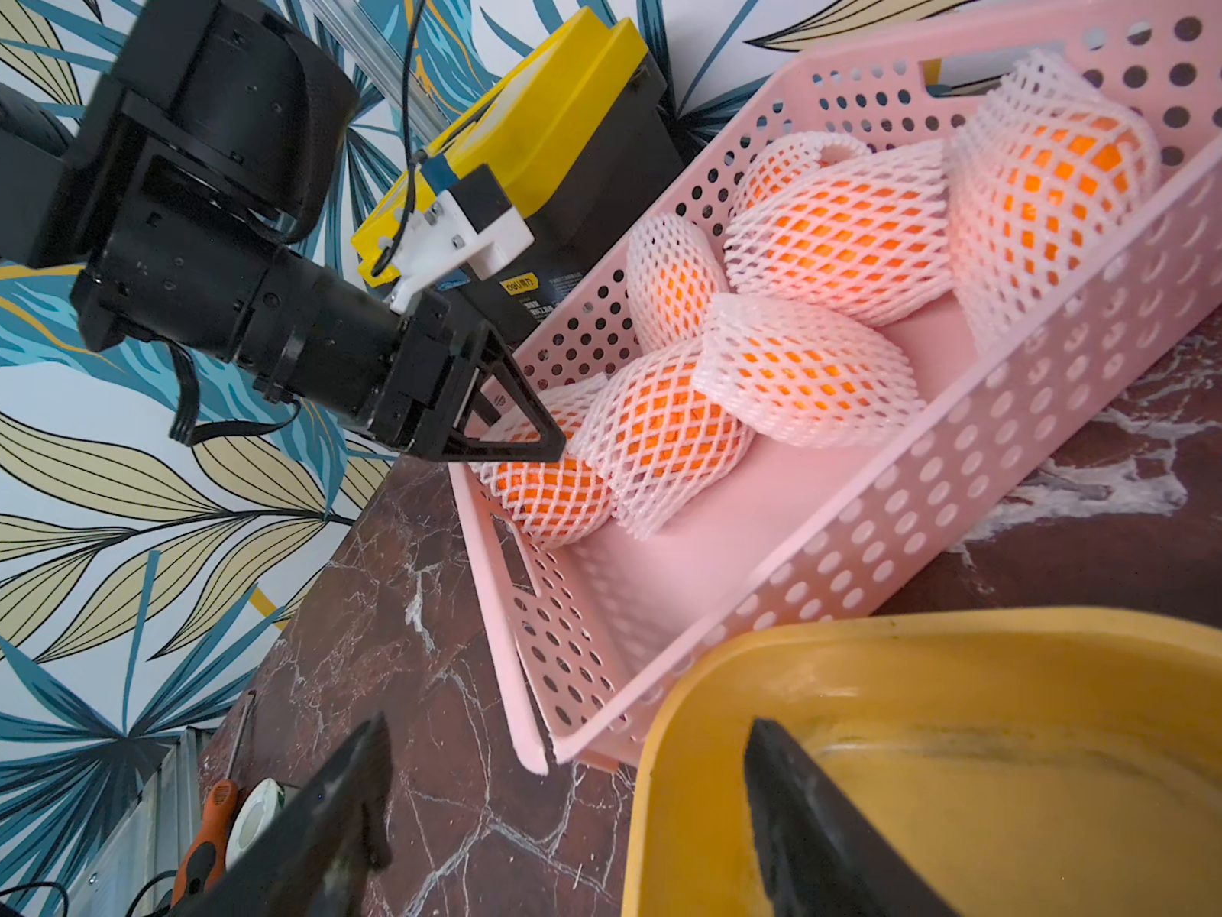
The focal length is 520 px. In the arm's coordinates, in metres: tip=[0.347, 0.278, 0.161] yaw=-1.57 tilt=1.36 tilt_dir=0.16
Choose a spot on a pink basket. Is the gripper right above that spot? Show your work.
Pink basket: at (801, 542)
Where the gripper would land: (826, 895)
Gap right in the picture ~ 0.043 m (measured in the arm's xy plane; from this camera angle, the point appears left of the landing spot)
Gap up in the picture ~ 0.065 m
Picture right, in the arm's axes = (cos(yaw), sin(yaw)) = (cos(-1.57), sin(-1.57)) = (0.001, -1.000)
Picture up, in the arm's axes = (-sin(yaw), cos(yaw)) = (1.000, 0.001)
Move = gap right * picture right + gap up * picture up = 0.043 * (0.001, -1.000) + 0.065 * (1.000, 0.001) = (0.065, -0.043) m
Goal = tip + move = (0.347, 0.278) + (0.065, -0.043) = (0.412, 0.235) m
Length of the move = sqrt(0.065**2 + (-0.043)**2) = 0.078 m
Lined up (within 0.02 m)? 0.078 >= 0.02, so no
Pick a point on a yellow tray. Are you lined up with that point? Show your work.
Yellow tray: at (1071, 756)
Where the gripper would land: (826, 895)
Gap right in the picture ~ 0.082 m
Gap up in the picture ~ 0.022 m
Picture right, in the arm's axes = (cos(yaw), sin(yaw)) = (cos(-1.57), sin(-1.57)) = (0.001, -1.000)
Picture up, in the arm's axes = (-sin(yaw), cos(yaw)) = (1.000, 0.001)
Move = gap right * picture right + gap up * picture up = 0.082 * (0.001, -1.000) + 0.022 * (1.000, 0.001) = (0.022, -0.082) m
Goal = tip + move = (0.347, 0.278) + (0.022, -0.082) = (0.369, 0.196) m
Length of the move = sqrt(0.022**2 + (-0.082)**2) = 0.085 m
Lined up (within 0.02 m)? 0.085 >= 0.02, so no
